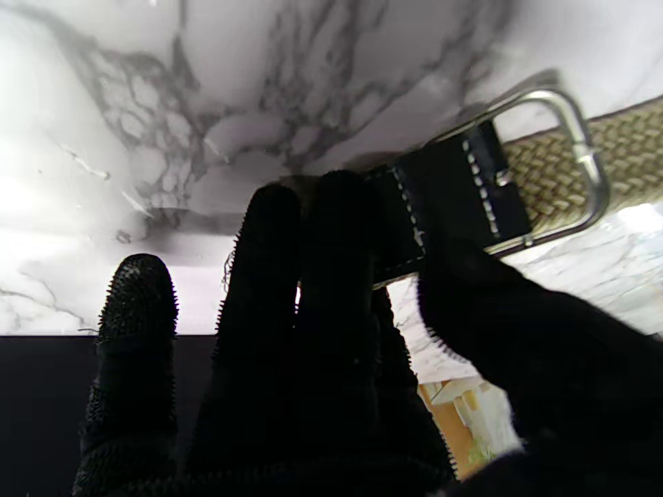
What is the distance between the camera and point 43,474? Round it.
Around 15 centimeters
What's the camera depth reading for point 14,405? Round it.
Around 15 centimeters
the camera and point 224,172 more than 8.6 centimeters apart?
Yes
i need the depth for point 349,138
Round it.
Around 11 centimeters
